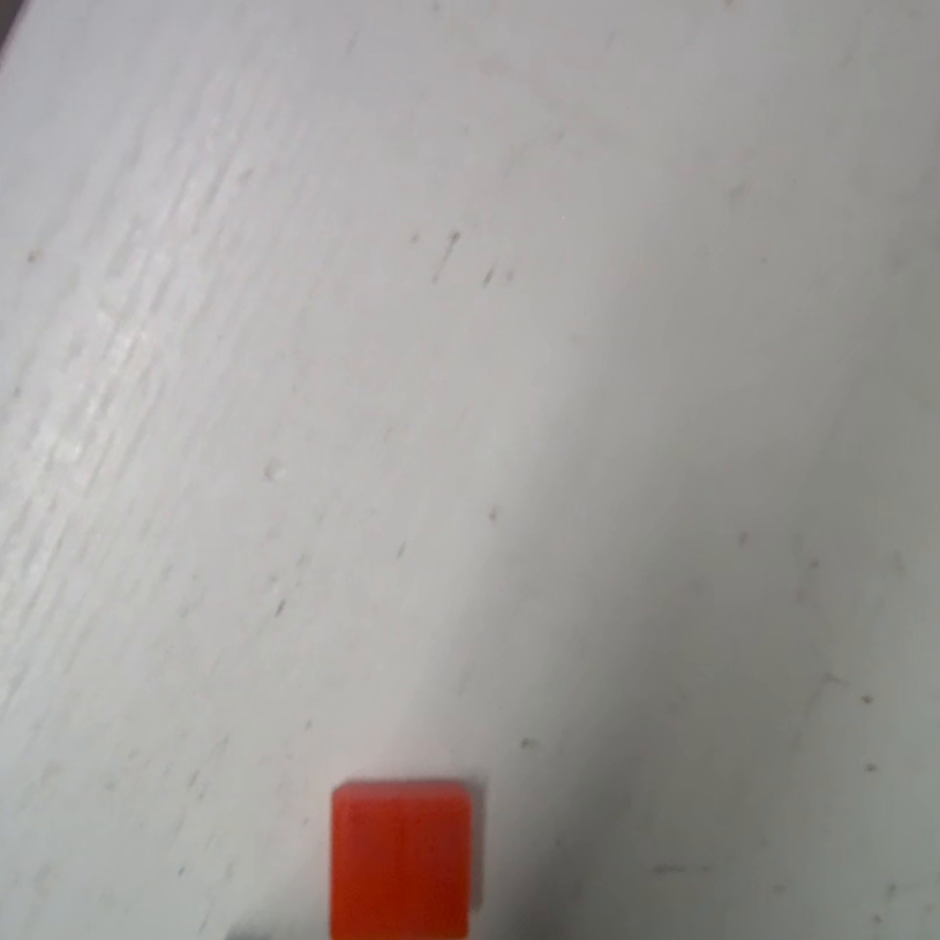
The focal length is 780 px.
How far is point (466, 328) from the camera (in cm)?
9.9
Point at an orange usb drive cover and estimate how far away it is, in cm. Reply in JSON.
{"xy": [398, 863], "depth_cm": 9.7}
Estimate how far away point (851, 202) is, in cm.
10.5
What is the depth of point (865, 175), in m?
0.105
